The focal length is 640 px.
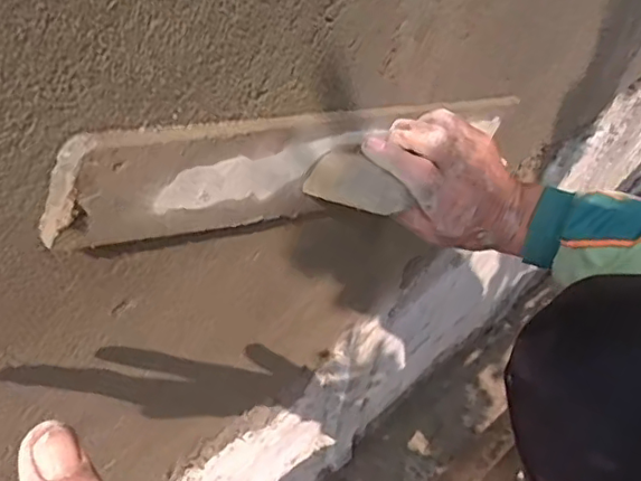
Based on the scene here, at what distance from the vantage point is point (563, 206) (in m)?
0.52

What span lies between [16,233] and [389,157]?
263 millimetres

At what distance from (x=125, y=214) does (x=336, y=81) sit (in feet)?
0.53

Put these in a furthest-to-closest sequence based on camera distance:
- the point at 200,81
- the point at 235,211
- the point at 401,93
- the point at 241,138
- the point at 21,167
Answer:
the point at 401,93
the point at 235,211
the point at 241,138
the point at 200,81
the point at 21,167

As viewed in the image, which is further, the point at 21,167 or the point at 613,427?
the point at 613,427

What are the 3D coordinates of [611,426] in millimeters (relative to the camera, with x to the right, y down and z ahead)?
(151, 97, 326)

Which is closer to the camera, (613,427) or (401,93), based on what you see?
(613,427)

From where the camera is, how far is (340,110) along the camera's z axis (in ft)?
1.43

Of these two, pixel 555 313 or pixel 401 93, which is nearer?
pixel 555 313

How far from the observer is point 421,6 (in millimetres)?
413

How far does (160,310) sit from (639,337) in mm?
319

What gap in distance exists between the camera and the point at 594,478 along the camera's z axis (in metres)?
0.34

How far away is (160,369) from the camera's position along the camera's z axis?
0.55m

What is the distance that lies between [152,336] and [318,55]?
0.823 feet

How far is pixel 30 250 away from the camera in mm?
321

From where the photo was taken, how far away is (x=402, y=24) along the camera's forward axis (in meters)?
0.41

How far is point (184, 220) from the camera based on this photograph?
38.1 cm

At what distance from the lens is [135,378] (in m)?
0.53

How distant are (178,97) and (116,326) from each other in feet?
0.64

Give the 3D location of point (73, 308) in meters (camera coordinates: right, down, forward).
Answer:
(-0.151, 0.041, 0.395)

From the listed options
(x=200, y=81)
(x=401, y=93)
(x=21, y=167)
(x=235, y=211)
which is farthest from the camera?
(x=401, y=93)

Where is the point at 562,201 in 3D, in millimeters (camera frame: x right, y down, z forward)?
(201, -32, 522)
